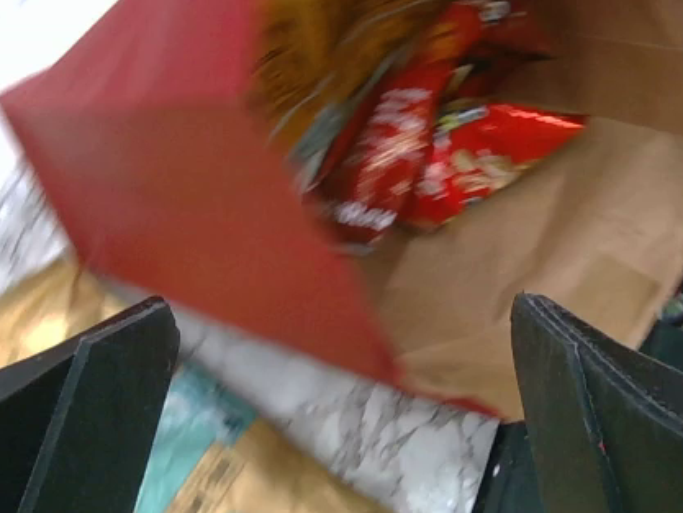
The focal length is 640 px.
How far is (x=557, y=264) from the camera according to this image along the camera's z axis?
37.2cm

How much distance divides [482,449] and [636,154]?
199 mm

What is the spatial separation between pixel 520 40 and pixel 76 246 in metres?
0.28

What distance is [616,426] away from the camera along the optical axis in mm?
86

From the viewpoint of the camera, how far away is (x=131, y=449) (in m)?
0.12

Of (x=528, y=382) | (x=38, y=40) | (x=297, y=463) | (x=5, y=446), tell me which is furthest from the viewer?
(x=38, y=40)

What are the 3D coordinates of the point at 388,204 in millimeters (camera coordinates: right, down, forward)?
(28, -31, 370)

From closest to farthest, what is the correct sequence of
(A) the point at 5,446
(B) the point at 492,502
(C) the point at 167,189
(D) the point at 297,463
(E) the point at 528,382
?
(A) the point at 5,446 < (E) the point at 528,382 < (C) the point at 167,189 < (D) the point at 297,463 < (B) the point at 492,502

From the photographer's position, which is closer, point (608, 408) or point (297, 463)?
point (608, 408)

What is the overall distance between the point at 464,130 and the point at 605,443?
0.979ft

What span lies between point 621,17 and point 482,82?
0.09 meters

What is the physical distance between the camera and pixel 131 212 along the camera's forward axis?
0.948 ft

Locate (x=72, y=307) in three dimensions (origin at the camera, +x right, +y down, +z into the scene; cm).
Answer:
(-15.2, 2.8, 37.2)

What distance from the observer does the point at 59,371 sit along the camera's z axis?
100mm

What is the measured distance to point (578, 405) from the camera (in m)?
0.10

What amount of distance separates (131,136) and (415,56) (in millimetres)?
199

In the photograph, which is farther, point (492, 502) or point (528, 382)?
point (492, 502)

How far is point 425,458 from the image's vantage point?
15.22 inches

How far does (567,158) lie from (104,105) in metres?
0.27

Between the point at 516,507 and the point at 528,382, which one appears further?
the point at 516,507

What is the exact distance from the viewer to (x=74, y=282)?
0.38m

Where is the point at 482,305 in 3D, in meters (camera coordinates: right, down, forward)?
(0.085, 0.029, 0.384)

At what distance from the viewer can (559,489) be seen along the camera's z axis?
0.375ft
